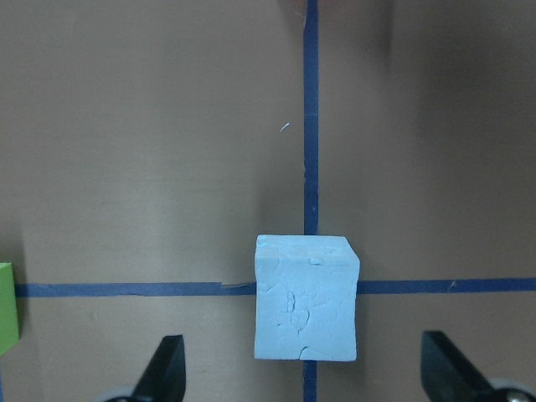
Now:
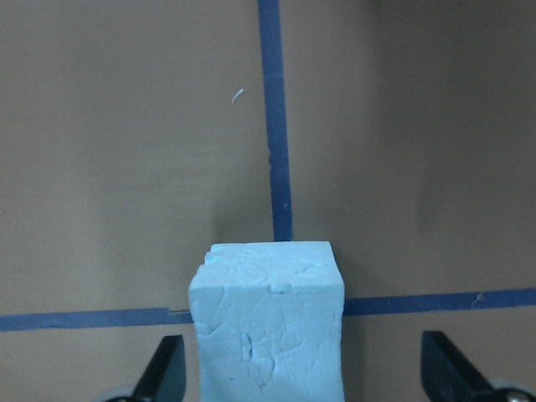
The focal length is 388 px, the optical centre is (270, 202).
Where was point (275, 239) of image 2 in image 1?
[304, 233]
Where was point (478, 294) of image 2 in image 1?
[453, 281]
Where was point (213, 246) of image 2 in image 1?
[259, 236]
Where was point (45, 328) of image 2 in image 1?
[123, 295]
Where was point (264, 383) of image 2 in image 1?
[301, 329]
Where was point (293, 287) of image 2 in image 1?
[326, 261]
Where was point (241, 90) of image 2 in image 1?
[287, 123]
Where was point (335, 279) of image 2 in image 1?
[353, 257]
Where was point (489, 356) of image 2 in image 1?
[460, 330]
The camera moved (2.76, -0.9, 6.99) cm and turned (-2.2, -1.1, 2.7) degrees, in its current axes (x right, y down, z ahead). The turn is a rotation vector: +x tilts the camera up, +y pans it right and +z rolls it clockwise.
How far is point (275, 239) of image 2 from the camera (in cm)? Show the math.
Same point in image 1: (304, 233)
Lens distortion: small
With the camera's turn undone = (304, 233) rotated by (2.2, 1.1, -2.7) degrees = (313, 216)
Disparity in x = 313 - 275 = 38 px
Pixels from centre = 313 - 270 = 43 px
Depth = (focal length × move right - pixels from centre × move ahead) / disparity = (388 × 2.76 - 43 × 6.99) / 38 = (1070.88 - 300.57) / 38 = 770.31 / 38 = 20.3 cm
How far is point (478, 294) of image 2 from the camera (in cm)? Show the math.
Same point in image 1: (453, 281)
Lens distortion: small
With the camera's turn undone = (453, 281) rotated by (2.2, 1.1, -2.7) degrees = (464, 257)
Disparity in y = 257 - 294 = -37 px
Pixels from centre = 257 - 202 = 55 px
Depth = (focal length × move down - pixels from centre × move ahead) / disparity = (388 × (-0.9) - 55 × 6.99) / (-37) = (-349.2 - 384.45) / (-37) = -733.65 / (-37) = 19.8 cm
